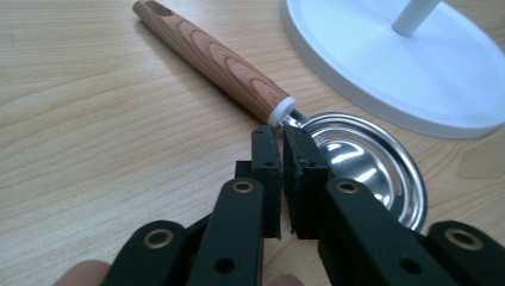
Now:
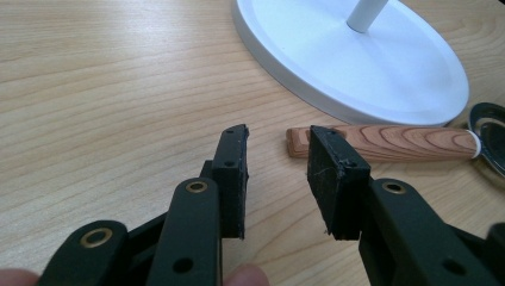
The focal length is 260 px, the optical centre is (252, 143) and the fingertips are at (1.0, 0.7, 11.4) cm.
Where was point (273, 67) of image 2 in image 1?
[326, 73]
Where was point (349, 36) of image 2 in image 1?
[395, 40]
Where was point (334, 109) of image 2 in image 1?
[385, 112]
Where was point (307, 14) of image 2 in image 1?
[354, 19]
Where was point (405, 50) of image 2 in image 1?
[452, 53]
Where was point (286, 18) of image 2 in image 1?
[334, 24]
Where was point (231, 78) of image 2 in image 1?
[288, 84]
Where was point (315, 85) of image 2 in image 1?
[366, 89]
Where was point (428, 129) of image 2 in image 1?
[475, 132]
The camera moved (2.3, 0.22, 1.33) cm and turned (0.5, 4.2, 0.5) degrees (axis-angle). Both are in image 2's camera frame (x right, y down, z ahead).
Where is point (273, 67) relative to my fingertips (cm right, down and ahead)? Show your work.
Same point in image 1: (326, 73)
Lens distortion: small
With the camera's turn undone = (326, 73) rotated by (-0.5, -4.2, -0.5) degrees = (305, 76)
Disparity in x = 305 − 273 = 32 px
Pixels from centre = 305 − 252 = 53 px
Depth = (focal length × move right − pixels from centre × move ahead) / disparity = (260 × 2.3 − 53 × 1.33) / 32 = (598 − 70.49) / 32 = 527.51 / 32 = 16.5 cm
Right of the camera = (x − centre x) × depth / focal length = (273 − 252) × 16.5 / 260 = 1.3 cm
Down from the camera = (y − centre y) × depth / focal length = (67 − 143) × 16.5 / 260 = -4.8 cm
Offset = (right, down, depth) − fingertips = (1.3, -4.8, 16.5) − (1.0, 0.7, 11.4) = (0.3, -5.5, 5.1) cm
If I closed now, would that point be between the fingertips? no
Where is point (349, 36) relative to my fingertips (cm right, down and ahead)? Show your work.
Same point in image 1: (395, 40)
Lens distortion: small
With the camera's turn undone = (395, 40) rotated by (-0.5, -4.2, -0.5) degrees = (370, 45)
Disparity in x = 370 − 349 = 21 px
Pixels from centre = 370 − 252 = 118 px
Depth = (focal length × move right − pixels from centre × move ahead) / disparity = (260 × 2.3 − 118 × 1.33) / 21 = (598 − 156.94) / 21 = 441.06 / 21 = 21.0 cm
Right of the camera = (x − centre x) × depth / focal length = (349 − 252) × 21.0 / 260 = 7.8 cm
Down from the camera = (y − centre y) × depth / focal length = (36 − 143) × 21.0 / 260 = -8.6 cm
Offset = (right, down, depth) − fingertips = (7.8, -8.6, 21.0) − (1.0, 0.7, 11.4) = (6.8, -9.3, 9.6) cm
If I closed now, would that point be between the fingertips? no
